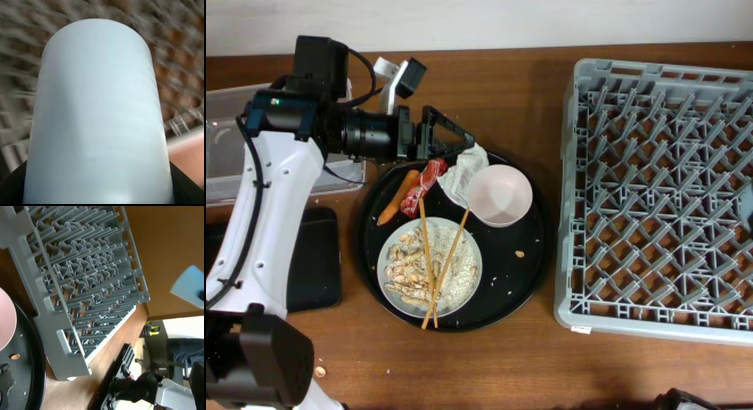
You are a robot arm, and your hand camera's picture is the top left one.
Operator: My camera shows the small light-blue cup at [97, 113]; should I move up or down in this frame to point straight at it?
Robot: up
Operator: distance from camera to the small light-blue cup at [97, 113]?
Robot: roughly 6.7 cm
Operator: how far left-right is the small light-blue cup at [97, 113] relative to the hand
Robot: right: 0.2 cm
